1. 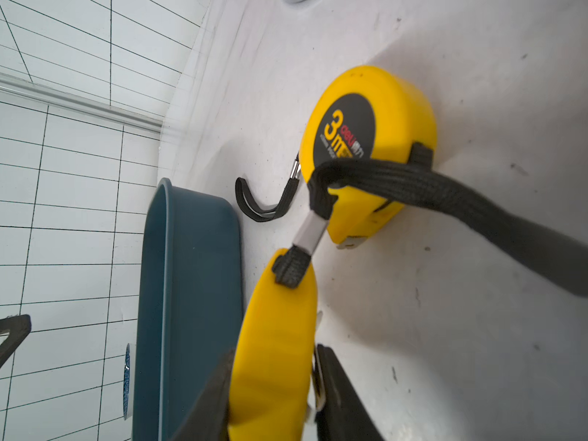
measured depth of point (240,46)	26.3 cm.
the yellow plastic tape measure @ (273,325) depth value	7.4 cm.
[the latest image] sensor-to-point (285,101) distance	18.2 cm.
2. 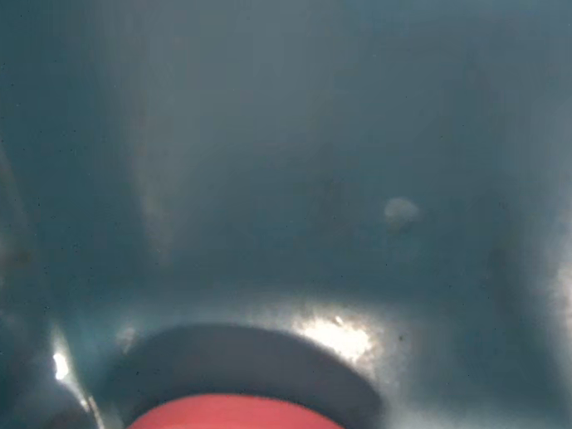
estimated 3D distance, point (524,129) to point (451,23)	1.8 cm.
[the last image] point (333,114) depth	8.1 cm.
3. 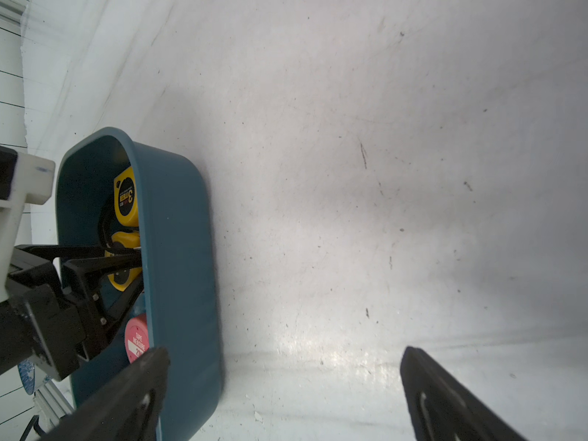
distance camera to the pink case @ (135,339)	24.2 cm.
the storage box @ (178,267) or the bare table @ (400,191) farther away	The storage box.
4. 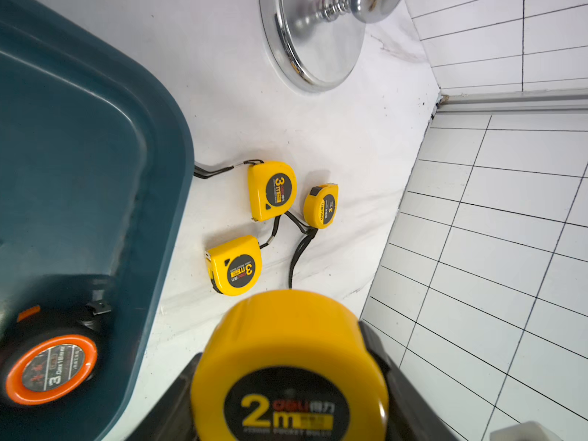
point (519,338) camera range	47.6 cm.
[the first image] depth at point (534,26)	7.8 cm.
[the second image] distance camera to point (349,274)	9.0 cm.
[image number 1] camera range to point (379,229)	11.4 cm.
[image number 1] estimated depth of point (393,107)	8.5 cm.
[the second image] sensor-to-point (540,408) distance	9.5 cm.
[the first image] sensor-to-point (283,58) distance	19.1 cm.
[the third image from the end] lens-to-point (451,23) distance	7.5 cm.
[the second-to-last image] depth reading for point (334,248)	15.6 cm.
